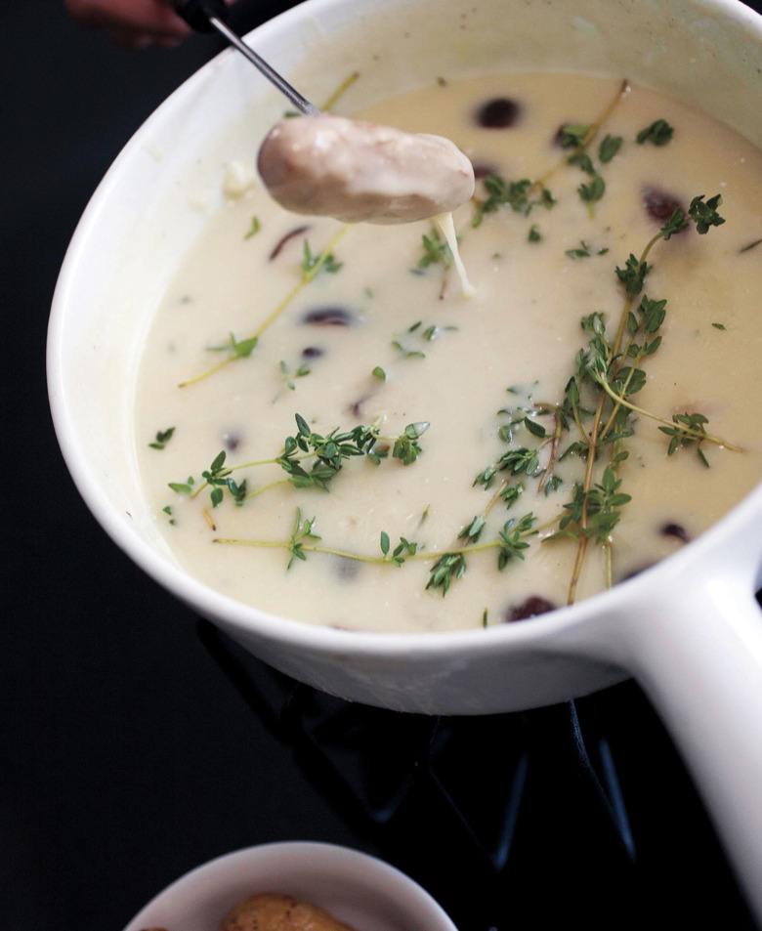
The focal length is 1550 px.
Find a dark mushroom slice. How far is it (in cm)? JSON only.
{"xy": [329, 317], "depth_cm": 46.1}
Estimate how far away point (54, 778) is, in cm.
45.7
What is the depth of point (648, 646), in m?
0.329
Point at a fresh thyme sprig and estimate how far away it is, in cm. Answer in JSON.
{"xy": [308, 459], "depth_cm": 42.7}
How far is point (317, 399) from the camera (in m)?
0.442
